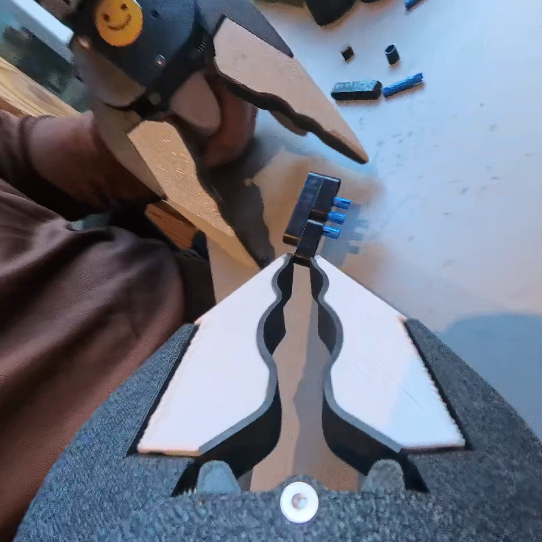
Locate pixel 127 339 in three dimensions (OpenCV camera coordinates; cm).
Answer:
(-10.5, 5.2, 25.3)

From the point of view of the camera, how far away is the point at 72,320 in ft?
0.804

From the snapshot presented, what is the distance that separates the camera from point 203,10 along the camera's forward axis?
0.185 m

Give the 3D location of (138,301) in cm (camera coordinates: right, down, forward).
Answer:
(-10.5, 2.7, 27.8)

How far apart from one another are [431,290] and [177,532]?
13.1 centimetres

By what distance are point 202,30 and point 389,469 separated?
0.720 feet

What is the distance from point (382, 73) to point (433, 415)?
0.228m

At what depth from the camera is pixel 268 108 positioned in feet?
0.651

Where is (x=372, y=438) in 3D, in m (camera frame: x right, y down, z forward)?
(0.021, 0.034, 0.061)

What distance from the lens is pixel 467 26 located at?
19.0 centimetres

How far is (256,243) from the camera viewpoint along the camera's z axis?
0.764 ft

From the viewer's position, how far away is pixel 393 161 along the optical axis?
18.5 cm

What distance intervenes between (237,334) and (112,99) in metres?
0.165

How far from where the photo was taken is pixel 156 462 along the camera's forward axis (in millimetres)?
61

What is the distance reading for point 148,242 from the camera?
0.353 m

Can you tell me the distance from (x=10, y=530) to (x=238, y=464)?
20.3cm

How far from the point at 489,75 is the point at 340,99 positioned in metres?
0.095

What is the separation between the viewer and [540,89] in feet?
0.479
